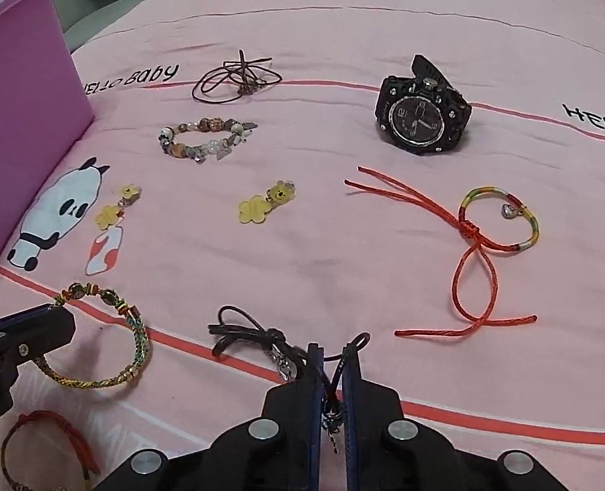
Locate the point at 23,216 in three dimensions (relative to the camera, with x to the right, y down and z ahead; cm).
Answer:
(-26.5, -3.3, 27.6)

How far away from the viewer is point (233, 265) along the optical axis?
0.199 metres

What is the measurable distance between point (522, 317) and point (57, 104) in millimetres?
422

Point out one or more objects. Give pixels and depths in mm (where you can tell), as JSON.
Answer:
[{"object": "pink bedspread", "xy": [568, 283], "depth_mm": 157}, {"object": "thin black cord necklace", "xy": [255, 334]}, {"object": "pink bedsheet", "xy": [598, 283], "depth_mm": 153}, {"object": "beaded bracelet", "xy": [203, 139]}, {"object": "chunky black watch", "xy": [418, 118], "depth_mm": 230}]

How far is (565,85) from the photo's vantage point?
0.274 meters

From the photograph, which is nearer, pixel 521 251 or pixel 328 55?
pixel 521 251

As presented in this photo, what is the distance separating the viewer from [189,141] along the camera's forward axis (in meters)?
0.281

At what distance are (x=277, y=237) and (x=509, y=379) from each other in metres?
0.139

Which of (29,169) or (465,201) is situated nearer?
(465,201)

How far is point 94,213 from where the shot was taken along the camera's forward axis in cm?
25.1

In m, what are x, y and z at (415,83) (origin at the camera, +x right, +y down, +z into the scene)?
(0.072, -0.107, 0.218)

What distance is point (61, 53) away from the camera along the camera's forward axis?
0.279 meters

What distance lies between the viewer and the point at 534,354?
5.47 inches

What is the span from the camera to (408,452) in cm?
6.6

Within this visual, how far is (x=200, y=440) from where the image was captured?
14.4 cm

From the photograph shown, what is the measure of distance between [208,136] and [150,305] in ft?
0.483

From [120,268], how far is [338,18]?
0.396 m
